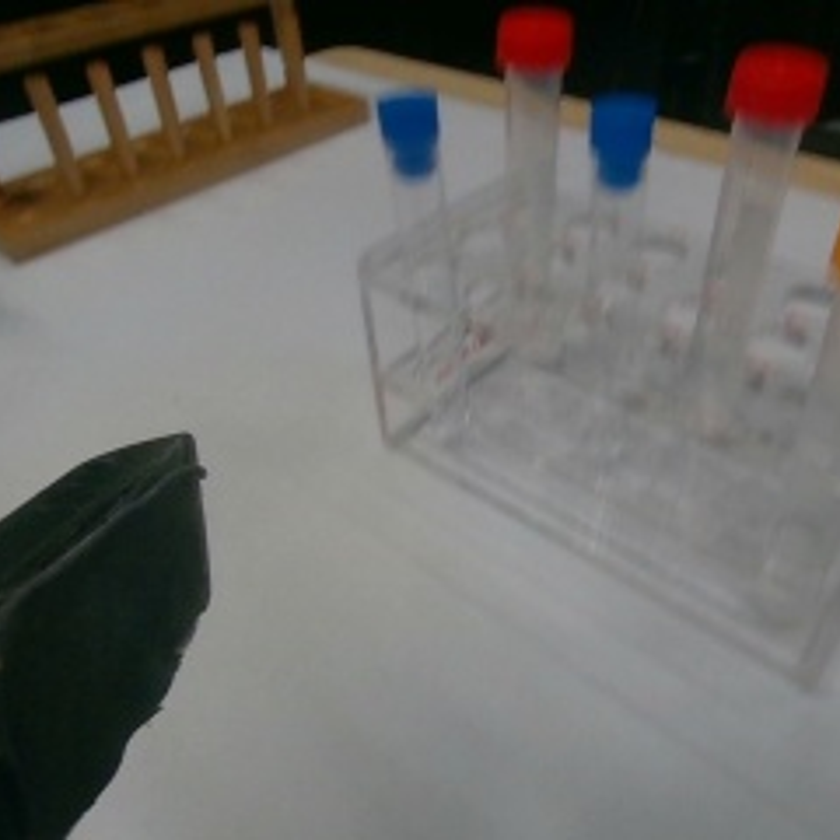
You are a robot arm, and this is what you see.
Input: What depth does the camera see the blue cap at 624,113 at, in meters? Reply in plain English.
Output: The distance between the lens and the blue cap at 624,113 is 0.184 m.
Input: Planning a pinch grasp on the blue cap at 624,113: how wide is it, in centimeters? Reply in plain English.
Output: The width of the blue cap at 624,113 is 1.4 cm.
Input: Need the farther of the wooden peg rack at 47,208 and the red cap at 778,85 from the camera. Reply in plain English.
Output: Ranking the wooden peg rack at 47,208 and the red cap at 778,85 by depth, the farther comes out as the wooden peg rack.
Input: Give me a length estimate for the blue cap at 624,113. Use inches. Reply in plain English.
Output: The length of the blue cap at 624,113 is about 0.9 in.
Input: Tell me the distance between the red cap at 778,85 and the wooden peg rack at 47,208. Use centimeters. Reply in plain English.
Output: The estimated distance from the wooden peg rack at 47,208 to the red cap at 778,85 is 36.3 cm.
